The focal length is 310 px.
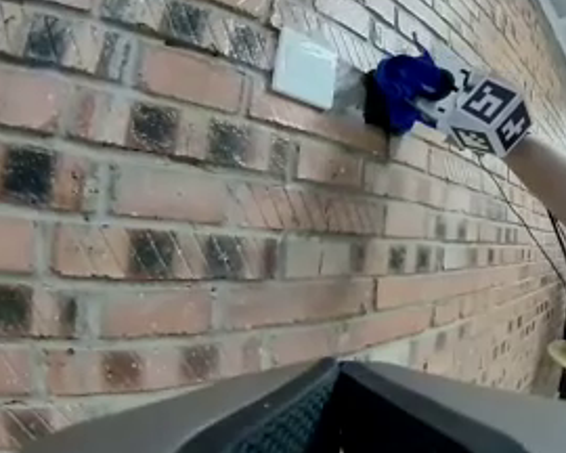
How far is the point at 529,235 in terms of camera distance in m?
0.92

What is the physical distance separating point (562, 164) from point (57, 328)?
0.59 metres

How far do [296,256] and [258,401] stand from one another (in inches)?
12.24

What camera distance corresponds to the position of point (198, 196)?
0.32 meters

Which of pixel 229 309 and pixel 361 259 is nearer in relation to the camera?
pixel 229 309

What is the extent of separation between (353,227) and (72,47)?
39.4 cm

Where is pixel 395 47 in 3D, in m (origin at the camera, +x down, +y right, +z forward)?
(-0.309, 0.187, 0.471)

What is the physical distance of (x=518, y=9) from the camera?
855 mm

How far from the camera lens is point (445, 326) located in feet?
2.02

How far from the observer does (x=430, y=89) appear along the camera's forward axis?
0.38 meters

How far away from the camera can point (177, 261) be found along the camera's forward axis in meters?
0.32

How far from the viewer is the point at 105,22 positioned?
0.835 ft

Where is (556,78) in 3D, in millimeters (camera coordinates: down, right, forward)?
(-767, 1410, 1183)

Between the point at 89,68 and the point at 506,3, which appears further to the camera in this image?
the point at 506,3

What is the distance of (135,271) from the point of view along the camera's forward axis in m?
0.30

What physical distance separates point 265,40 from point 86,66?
0.20 m

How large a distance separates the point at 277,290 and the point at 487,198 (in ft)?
2.04

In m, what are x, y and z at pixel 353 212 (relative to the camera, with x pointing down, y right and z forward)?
(-0.019, 0.100, 0.441)

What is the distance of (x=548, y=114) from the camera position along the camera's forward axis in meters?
1.05

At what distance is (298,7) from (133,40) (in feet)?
0.72

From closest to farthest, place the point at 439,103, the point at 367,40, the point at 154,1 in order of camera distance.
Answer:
the point at 154,1 < the point at 439,103 < the point at 367,40

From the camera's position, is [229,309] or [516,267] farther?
[516,267]

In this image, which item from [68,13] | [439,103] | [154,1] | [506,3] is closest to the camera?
[68,13]
